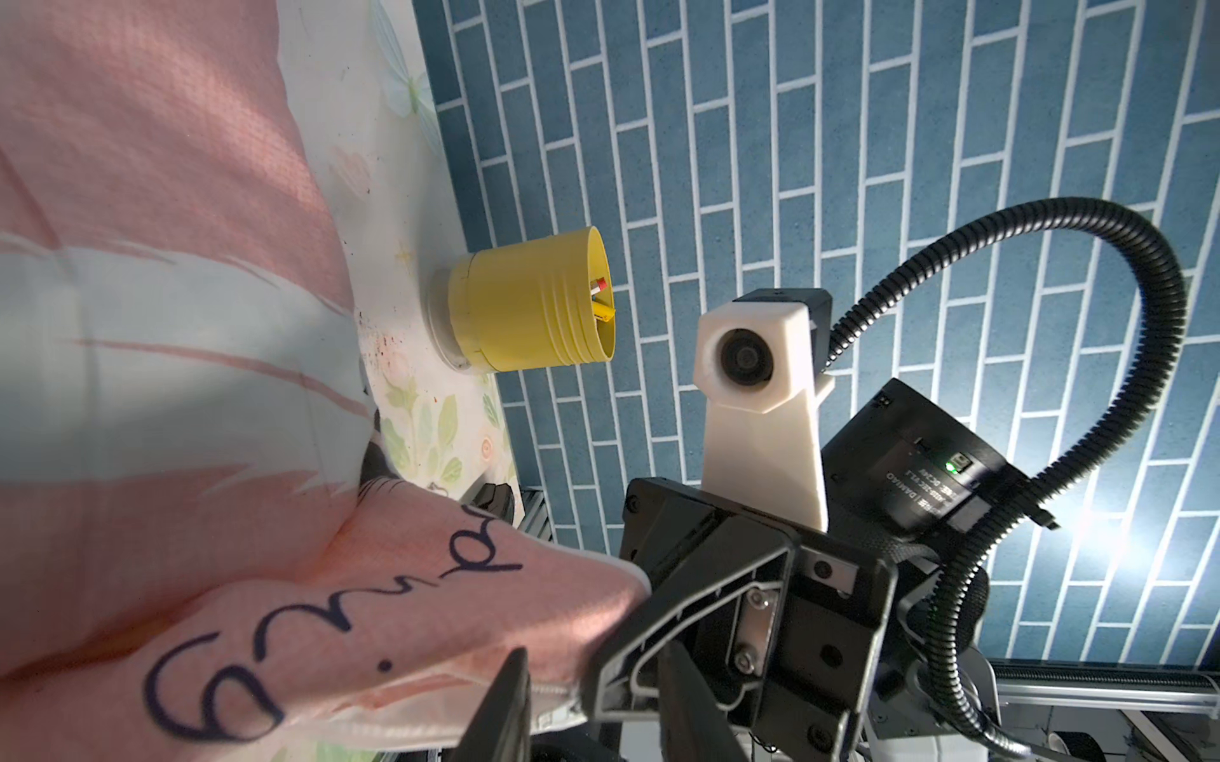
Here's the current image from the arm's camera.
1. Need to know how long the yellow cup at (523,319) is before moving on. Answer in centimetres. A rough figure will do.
~16 cm
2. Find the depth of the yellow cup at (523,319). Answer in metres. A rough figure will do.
~0.37 m
